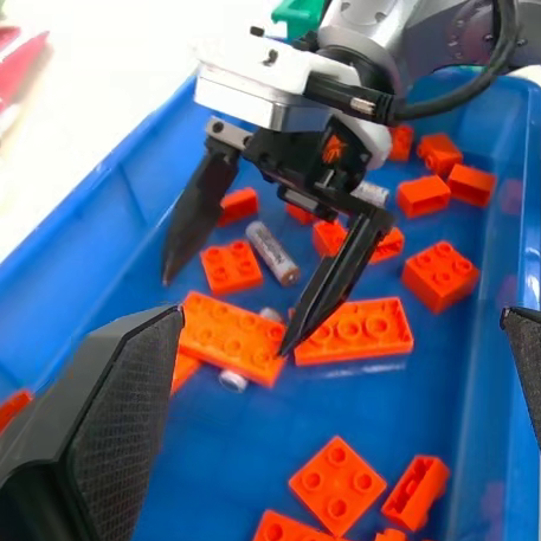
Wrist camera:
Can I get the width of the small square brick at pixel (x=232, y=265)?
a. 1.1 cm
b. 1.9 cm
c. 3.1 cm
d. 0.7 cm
c
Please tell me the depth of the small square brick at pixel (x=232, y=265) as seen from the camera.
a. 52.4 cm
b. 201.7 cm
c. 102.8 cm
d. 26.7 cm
d
